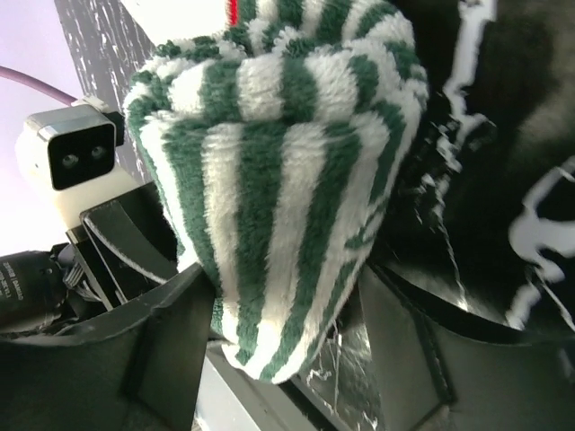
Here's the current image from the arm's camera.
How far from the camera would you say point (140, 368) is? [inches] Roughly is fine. It's 3 inches away.
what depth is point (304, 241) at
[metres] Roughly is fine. Its depth is about 0.10 metres.
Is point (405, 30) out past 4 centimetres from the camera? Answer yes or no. Yes.
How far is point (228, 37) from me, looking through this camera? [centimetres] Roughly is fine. It's about 10 centimetres away.
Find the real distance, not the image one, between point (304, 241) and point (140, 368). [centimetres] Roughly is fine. I get 5 centimetres.
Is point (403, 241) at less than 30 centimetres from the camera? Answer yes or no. Yes.
